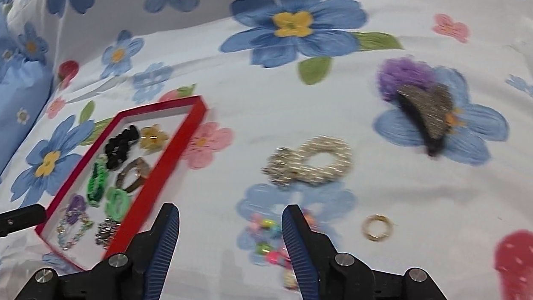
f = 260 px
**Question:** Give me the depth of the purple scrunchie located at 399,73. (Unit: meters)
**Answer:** Close to 0.265 meters.

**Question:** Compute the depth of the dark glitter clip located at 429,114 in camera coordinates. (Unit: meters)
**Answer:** The dark glitter clip located at 429,114 sits about 0.206 meters away.

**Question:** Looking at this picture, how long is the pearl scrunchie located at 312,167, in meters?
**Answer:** My estimate is 0.092 meters.

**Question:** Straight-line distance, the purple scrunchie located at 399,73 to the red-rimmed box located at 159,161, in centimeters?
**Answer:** I get 31.5 centimeters.

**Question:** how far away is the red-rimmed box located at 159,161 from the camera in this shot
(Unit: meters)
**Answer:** Around 0.309 meters.

